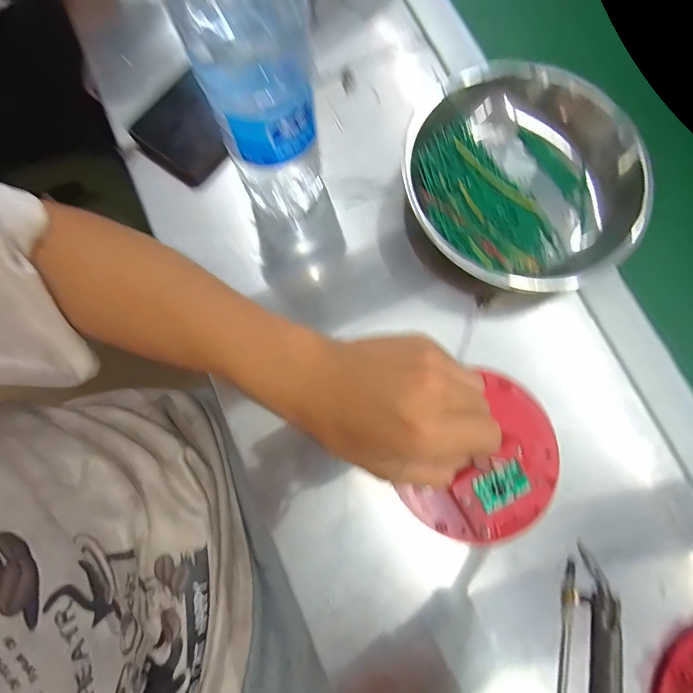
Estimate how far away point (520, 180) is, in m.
0.262
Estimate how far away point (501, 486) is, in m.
0.239
